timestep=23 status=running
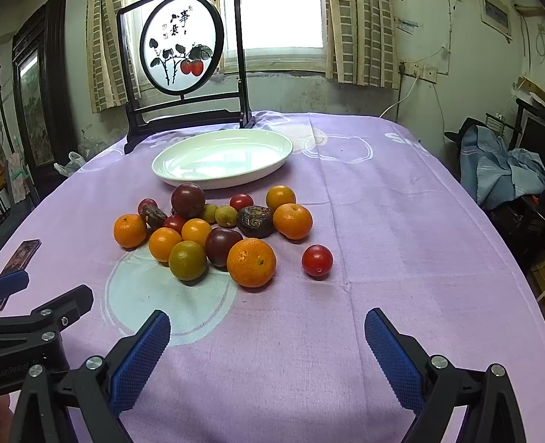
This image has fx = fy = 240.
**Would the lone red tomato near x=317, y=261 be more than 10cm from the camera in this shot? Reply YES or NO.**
YES

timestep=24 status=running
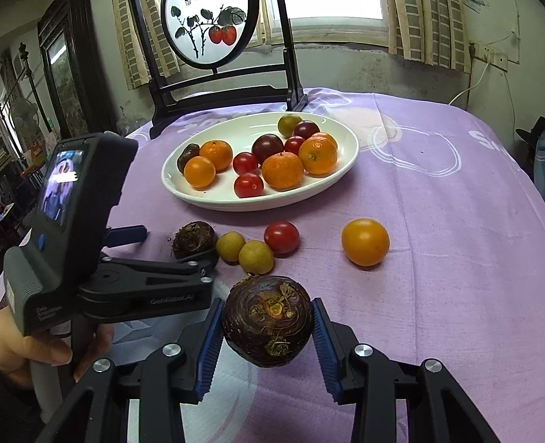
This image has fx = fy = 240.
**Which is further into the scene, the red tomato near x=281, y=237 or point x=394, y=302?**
red tomato near x=281, y=237

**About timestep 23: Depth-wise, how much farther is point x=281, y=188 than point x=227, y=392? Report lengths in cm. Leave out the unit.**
15.9

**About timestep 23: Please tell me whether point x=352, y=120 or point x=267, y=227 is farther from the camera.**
point x=352, y=120

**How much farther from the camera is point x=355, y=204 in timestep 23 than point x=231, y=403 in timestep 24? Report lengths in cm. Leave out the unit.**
19.8

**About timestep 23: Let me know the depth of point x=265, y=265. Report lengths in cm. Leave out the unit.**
20.8

